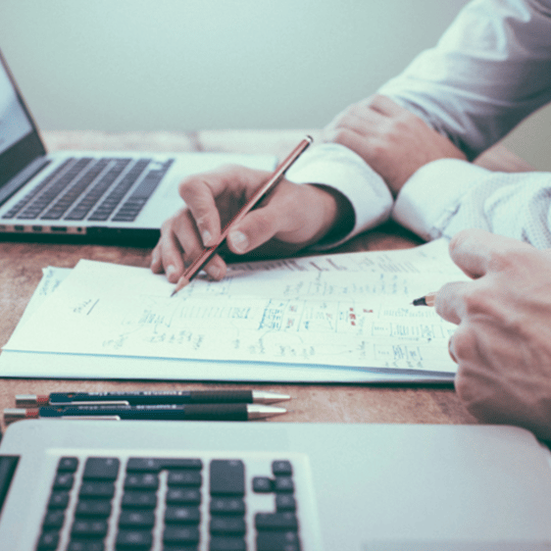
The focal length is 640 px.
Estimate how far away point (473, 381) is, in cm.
32.1
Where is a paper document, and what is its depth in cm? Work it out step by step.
Location: (245, 323)
Edges: (10, 338), (453, 326)
Apparent size = √((453 - 10)² + (338 - 326)²) = 443 px
True size ≈ 28.0 cm
Depth = focal length · true size / apparent size = 640 · 28.0 / 443 = 40.5 cm
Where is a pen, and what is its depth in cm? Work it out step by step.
Location: (149, 412)
Edges: (4, 412), (286, 412)
Apparent size = 286 - 4 = 282 px
True size ≈ 14.4 cm
Depth = focal length · true size / apparent size = 640 · 14.4 / 282 = 32.7 cm
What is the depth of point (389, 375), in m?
0.358
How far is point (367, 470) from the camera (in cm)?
28.0
